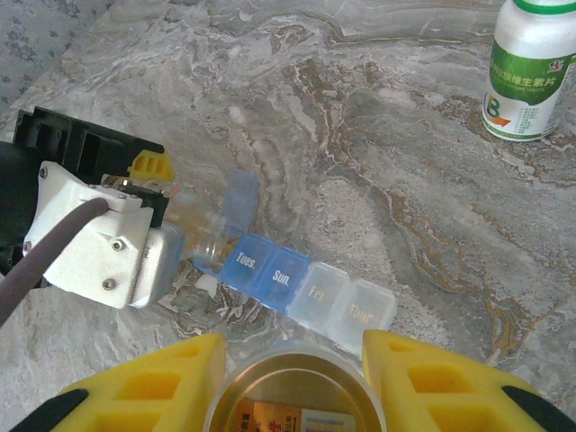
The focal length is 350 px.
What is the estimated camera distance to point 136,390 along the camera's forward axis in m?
0.071

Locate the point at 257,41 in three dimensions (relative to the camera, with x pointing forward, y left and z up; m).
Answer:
(0.414, 0.037, 0.207)

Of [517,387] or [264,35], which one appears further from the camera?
[264,35]

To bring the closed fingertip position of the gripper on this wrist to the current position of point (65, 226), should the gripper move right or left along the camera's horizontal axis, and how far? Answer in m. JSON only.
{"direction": "left", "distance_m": 0.078}

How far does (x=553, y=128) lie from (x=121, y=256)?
0.276 meters

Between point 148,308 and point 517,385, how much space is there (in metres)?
0.267

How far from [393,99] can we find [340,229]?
0.130m

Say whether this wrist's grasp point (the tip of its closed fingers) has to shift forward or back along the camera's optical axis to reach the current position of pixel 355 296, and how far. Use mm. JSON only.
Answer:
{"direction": "forward", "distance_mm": 136}

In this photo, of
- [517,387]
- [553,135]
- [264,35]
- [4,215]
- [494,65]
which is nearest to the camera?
[517,387]

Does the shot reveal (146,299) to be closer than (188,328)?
Yes

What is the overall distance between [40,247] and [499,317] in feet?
0.723

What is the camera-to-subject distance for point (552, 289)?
0.195 m

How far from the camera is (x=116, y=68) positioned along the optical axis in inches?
19.64

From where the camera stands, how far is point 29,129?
20.1cm

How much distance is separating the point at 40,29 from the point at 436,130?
0.695 meters

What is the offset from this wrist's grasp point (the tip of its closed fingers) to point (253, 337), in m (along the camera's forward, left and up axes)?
(0.144, 0.025, -0.047)

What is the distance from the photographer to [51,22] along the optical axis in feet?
2.029

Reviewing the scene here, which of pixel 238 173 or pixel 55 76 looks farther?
pixel 55 76

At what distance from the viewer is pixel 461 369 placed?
69 millimetres

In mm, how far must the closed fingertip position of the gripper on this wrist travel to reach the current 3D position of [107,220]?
94

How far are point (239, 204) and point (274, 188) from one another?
3.3 centimetres

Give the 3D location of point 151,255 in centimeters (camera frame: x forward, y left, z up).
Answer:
(16.9, 6.6, -1.9)

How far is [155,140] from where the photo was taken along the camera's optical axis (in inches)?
15.08

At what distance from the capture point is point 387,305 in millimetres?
219

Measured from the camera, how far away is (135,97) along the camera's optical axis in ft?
1.452

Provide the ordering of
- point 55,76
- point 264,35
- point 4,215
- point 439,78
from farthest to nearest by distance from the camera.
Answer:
point 55,76 > point 264,35 > point 439,78 > point 4,215

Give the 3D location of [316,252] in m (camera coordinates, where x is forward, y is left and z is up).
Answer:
(0.254, -0.020, -0.026)
